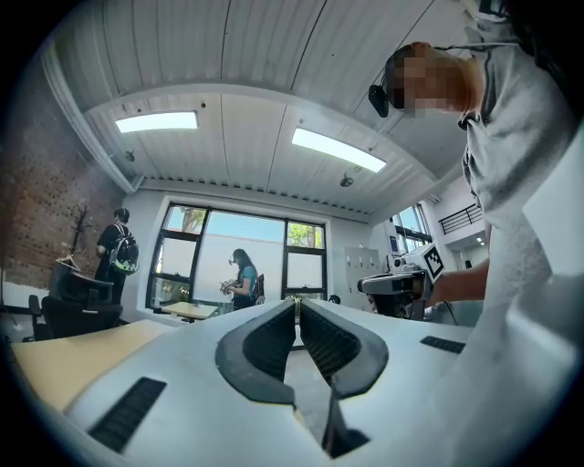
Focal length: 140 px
What's the distance from my viewpoint to the point at (204, 182)? Report lengths in metres. Just the number. 2.34
Given the point at (401, 250) and the point at (219, 193), return the one closer to the camera. point at (219, 193)
distance camera the point at (337, 153)
Report lengths in metres. Just the number. 1.37
Could you figure out which of the point at (353, 232) and the point at (282, 187) is farther away? point at (353, 232)
Please estimate how far the point at (282, 187) lies from the point at (265, 295). Report lengths in metres. Just the number. 2.09
